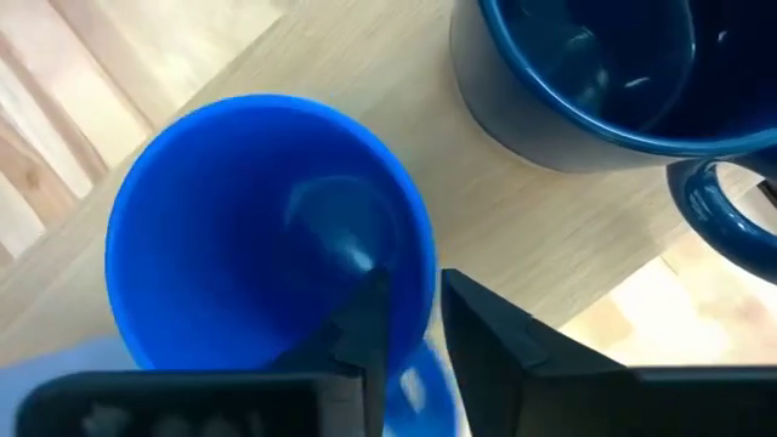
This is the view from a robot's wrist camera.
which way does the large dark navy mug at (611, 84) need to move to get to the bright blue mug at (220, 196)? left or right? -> Left.
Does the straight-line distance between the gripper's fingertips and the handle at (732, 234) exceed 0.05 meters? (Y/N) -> Y.
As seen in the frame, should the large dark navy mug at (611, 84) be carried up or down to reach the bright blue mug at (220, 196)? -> Down.
